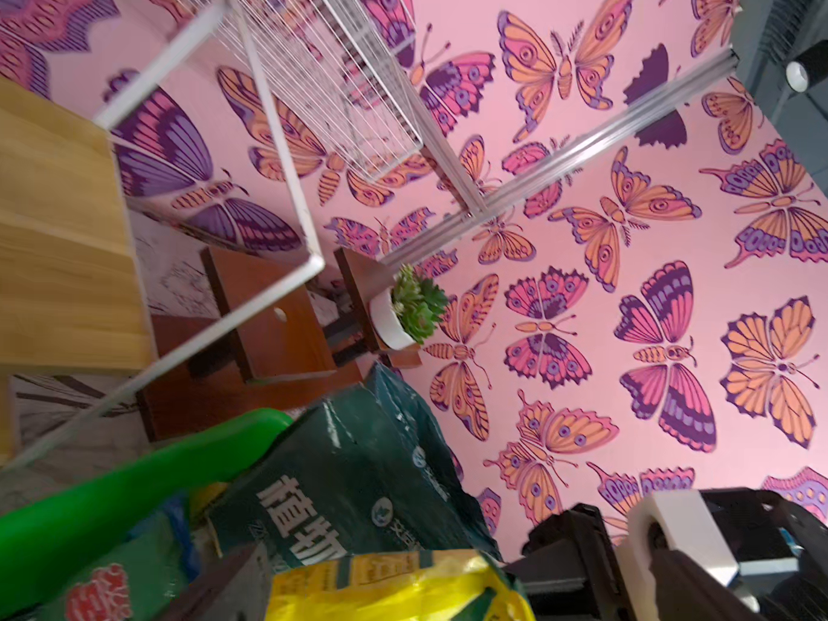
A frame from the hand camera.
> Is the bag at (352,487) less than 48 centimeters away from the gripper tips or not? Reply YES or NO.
YES.
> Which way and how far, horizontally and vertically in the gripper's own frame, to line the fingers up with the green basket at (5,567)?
32.9 centimeters to the left, 18.2 centimeters down.
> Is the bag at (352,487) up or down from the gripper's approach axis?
Down.
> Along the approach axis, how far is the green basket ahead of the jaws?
Around 13.1 centimeters.
